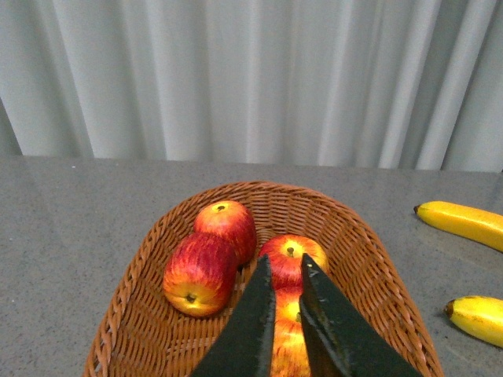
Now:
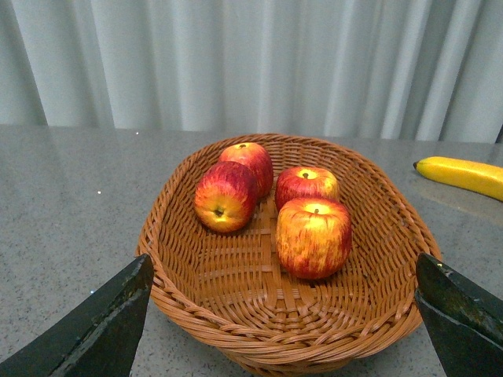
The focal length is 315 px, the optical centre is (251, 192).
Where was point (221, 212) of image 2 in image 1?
[193, 298]
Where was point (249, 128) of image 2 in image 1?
[237, 157]
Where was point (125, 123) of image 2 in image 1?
[105, 152]
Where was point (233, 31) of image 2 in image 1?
[217, 55]
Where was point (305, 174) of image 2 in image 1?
[290, 249]
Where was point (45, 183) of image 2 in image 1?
[8, 237]
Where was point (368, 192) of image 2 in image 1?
[362, 265]
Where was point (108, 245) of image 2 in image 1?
[68, 330]
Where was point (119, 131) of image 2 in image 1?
[98, 162]
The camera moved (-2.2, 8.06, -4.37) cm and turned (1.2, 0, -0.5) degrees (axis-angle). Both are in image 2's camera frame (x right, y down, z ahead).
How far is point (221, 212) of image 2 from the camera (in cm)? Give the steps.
Same point in image 1: (193, 298)
Lens distortion: small
Corrected for the turn = (193, 298) rotated by (-1.2, 0, 0.5) degrees = (192, 305)
Parallax in y = 305 − 212 = 93 px
Pixels from centre = 305 − 192 = 113 px
Depth = (focal length × move down − pixels from centre × move ahead) / parallax = (315 × 8.06 − 113 × (-4.37)) / 93 = (2538.9 − (-493.81)) / 93 = 3032.71 / 93 = 32.6 cm
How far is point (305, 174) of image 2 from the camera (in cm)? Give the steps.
Same point in image 1: (290, 249)
Lens distortion: small
Corrected for the turn = (290, 249) rotated by (-1.2, 0, 0.5) degrees = (290, 256)
Parallax in y = 256 − 174 = 82 px
Pixels from centre = 256 − 192 = 64 px
Depth = (focal length × move down − pixels from centre × move ahead) / parallax = (315 × 8.06 − 64 × (-4.37)) / 82 = (2538.9 − (-279.68)) / 82 = 2818.58 / 82 = 34.4 cm
